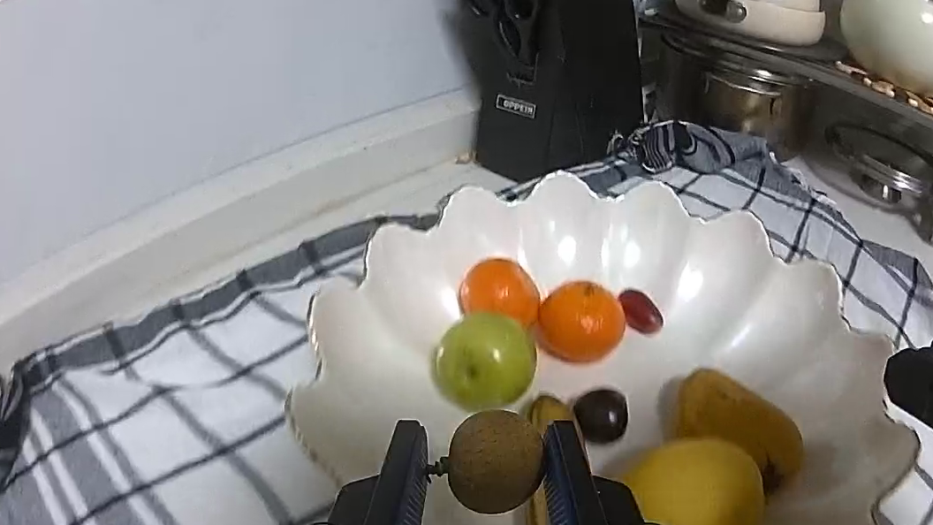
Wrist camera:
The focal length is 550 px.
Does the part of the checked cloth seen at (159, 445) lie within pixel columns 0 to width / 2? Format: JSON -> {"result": "yes"}
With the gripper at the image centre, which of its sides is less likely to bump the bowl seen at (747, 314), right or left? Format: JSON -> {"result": "left"}
